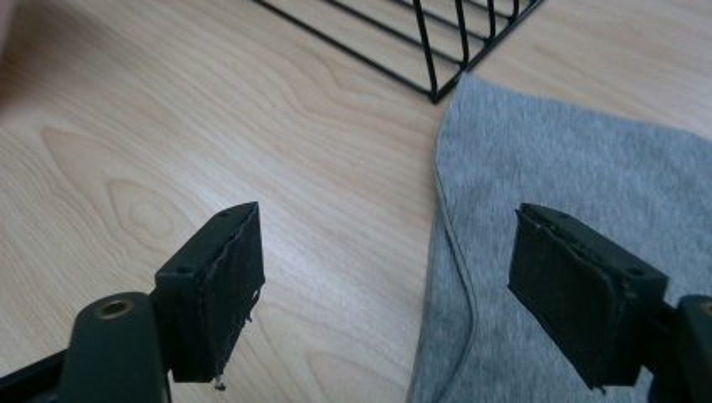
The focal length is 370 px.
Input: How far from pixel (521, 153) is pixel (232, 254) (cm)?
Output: 15.2 centimeters
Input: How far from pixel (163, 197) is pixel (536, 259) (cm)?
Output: 15.8 centimeters
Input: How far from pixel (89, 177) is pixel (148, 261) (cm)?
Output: 6.0 centimeters
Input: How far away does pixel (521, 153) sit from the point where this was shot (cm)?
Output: 17.8 centimeters
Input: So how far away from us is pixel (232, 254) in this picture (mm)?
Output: 76 millimeters
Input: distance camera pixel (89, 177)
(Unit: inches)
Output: 6.9 inches
